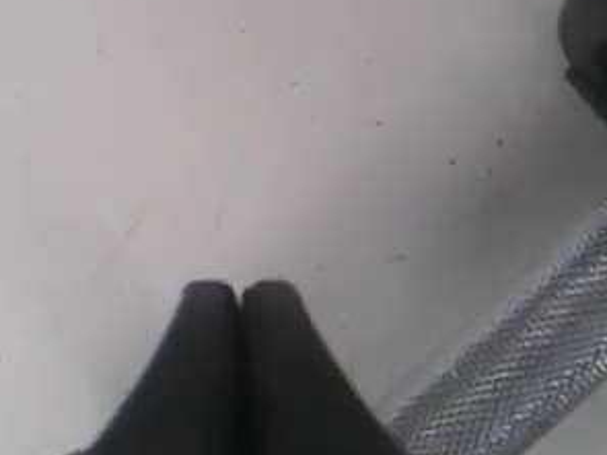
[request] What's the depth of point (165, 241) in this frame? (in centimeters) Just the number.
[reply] 26.5
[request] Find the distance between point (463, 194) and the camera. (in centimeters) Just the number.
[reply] 25.8
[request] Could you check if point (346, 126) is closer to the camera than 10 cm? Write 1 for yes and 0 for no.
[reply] 0
